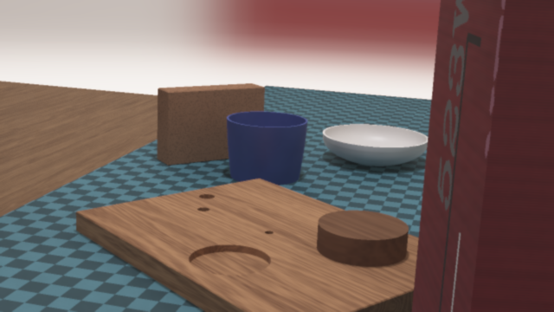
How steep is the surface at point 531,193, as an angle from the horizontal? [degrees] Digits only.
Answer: 90
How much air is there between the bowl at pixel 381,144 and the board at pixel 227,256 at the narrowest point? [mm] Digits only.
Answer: 100
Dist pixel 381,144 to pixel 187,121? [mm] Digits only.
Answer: 176
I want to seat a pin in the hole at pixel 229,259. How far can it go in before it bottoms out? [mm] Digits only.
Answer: 4
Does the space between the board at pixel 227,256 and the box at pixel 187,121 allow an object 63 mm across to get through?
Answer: Yes.
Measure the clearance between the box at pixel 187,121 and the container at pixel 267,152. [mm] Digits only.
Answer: 25
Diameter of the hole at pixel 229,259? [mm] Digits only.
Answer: 41
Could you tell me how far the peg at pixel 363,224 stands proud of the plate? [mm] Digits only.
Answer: 14
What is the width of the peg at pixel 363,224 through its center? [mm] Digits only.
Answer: 47
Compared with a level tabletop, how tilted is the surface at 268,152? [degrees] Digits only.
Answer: 85
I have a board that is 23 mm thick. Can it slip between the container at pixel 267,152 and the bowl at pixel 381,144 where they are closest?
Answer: Yes.
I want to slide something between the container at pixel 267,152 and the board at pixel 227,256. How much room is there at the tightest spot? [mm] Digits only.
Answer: 21
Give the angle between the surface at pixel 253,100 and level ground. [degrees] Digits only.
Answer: 90
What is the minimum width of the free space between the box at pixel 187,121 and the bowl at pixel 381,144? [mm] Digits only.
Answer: 49
